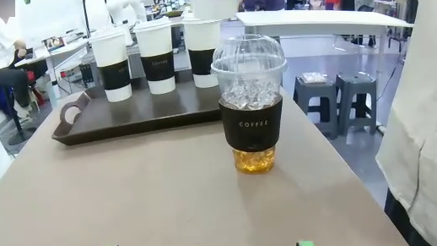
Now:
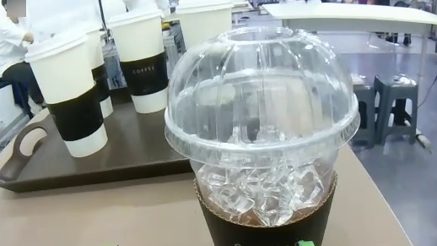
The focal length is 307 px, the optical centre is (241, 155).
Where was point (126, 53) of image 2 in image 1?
[147, 51]
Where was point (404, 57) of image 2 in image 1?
[369, 58]
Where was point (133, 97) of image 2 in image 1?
[150, 82]
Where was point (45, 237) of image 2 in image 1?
[106, 163]
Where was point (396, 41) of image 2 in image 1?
[361, 42]
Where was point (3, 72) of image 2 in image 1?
out of view
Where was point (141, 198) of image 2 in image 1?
[170, 137]
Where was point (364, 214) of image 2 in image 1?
[307, 136]
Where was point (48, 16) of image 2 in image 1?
[38, 23]
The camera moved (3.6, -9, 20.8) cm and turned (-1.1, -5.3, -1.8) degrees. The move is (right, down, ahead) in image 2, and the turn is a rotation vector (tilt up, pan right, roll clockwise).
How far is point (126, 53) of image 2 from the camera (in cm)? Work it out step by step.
In image 1: (147, 51)
Lens distortion: too large to triangulate
Estimated depth ≈ 43.0 cm
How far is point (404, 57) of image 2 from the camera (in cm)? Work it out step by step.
In image 1: (369, 58)
Lens distortion: too large to triangulate
Estimated depth ≈ 359.5 cm
